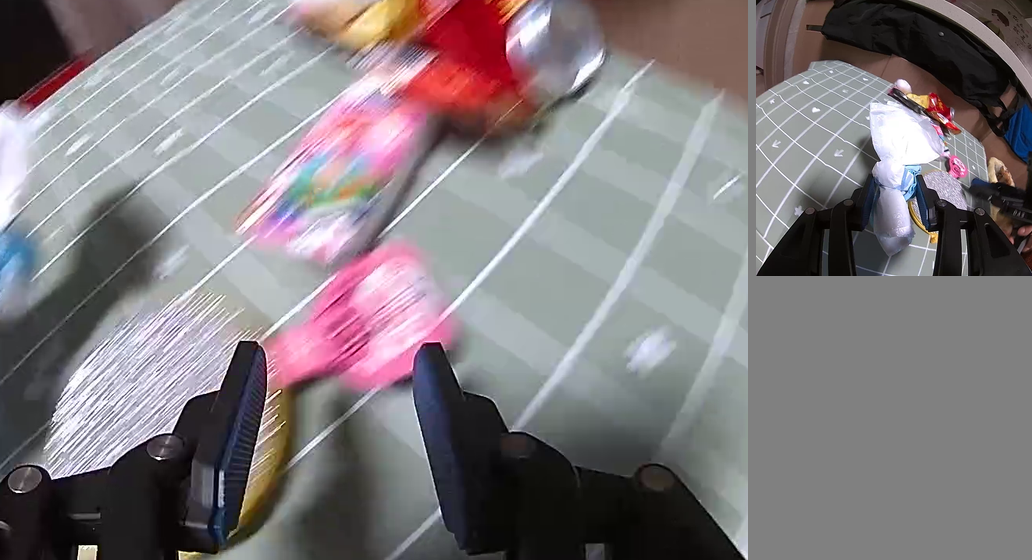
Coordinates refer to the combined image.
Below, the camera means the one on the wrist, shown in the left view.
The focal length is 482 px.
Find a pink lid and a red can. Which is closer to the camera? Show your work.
Pink lid: pixel (371, 311), depth ≈ 16.3 cm
Red can: pixel (496, 45), depth ≈ 23.0 cm
Depths: 16.3 < 23.0
Closer: pink lid
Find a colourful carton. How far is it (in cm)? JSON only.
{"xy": [339, 178], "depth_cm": 19.9}
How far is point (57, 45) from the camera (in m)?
1.795
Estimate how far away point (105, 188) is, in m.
0.284
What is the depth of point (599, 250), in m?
0.173
